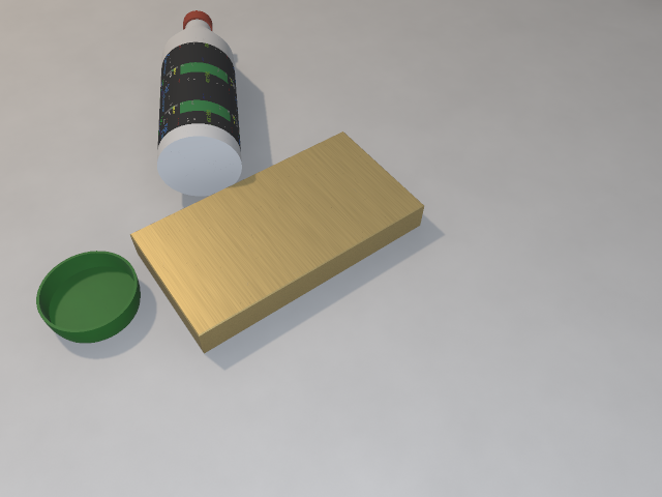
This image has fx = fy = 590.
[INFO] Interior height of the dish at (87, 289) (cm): 1.6 centimeters
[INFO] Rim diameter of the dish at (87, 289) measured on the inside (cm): 6.7 centimeters
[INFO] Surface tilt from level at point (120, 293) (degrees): 0 deg
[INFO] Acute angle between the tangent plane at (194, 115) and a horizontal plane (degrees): 2 deg
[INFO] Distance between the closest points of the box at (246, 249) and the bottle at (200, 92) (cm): 0.9 centimeters
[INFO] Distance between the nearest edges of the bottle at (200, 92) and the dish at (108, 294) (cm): 7.8 centimeters
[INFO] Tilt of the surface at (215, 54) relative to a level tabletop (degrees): 35 deg
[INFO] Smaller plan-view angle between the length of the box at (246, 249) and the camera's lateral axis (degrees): 36 deg
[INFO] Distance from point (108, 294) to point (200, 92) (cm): 18.3 centimeters
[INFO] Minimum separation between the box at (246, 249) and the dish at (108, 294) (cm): 1.1 centimeters
